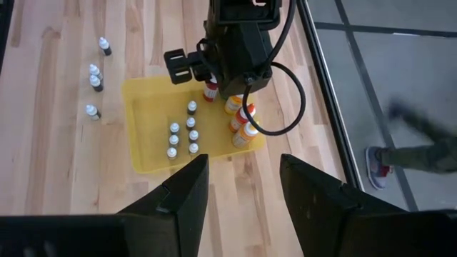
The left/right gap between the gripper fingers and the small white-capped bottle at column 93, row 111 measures 27 centimeters to the left.
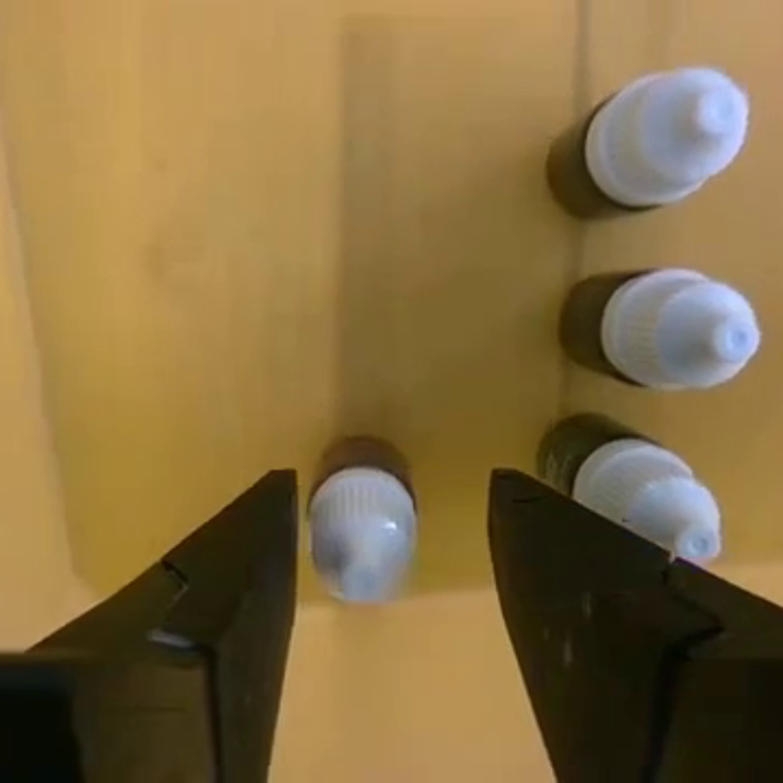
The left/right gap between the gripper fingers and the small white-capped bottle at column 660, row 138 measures 3 centimeters to the right.
